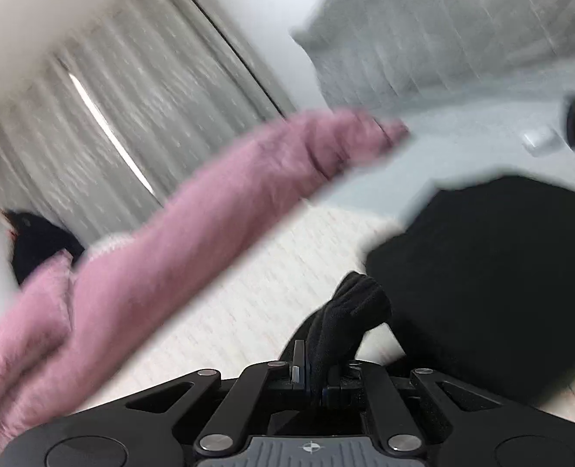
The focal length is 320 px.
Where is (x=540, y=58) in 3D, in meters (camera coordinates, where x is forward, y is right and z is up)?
(0.460, 0.522, 0.403)

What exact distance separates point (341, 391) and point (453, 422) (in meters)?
0.04

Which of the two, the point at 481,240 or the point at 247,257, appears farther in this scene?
the point at 247,257

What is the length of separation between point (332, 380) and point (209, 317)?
0.52m

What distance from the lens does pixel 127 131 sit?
2187 millimetres

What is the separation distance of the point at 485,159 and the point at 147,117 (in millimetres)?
2359

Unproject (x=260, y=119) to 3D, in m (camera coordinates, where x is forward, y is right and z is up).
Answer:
(2.334, -0.207, 0.857)

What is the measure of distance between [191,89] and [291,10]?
3.403 ft

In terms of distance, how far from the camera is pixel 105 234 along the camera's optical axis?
2263mm

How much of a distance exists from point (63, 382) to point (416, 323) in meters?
0.84

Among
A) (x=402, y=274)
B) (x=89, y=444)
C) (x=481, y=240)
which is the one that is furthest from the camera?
(x=402, y=274)

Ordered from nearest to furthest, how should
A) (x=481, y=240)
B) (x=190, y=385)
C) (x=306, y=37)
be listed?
1. (x=190, y=385)
2. (x=481, y=240)
3. (x=306, y=37)

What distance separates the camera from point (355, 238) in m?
0.47

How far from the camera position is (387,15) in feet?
2.77

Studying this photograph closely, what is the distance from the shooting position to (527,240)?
210mm

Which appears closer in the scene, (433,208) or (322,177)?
(433,208)

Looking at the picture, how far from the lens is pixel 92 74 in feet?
6.67

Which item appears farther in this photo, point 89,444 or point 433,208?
point 433,208

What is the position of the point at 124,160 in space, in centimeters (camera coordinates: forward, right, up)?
(221.8, -123.6, 57.8)

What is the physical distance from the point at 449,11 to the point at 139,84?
2.23 m

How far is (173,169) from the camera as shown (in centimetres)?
229.8

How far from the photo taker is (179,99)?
2.21 m

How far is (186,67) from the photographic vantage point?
7.098 feet
